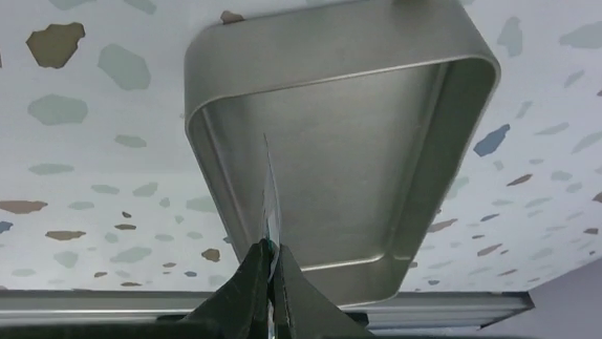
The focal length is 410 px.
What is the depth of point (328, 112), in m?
0.157
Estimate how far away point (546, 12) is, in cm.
12.9
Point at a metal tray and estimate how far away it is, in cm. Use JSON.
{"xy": [365, 92], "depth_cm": 15.0}
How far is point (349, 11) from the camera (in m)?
0.116
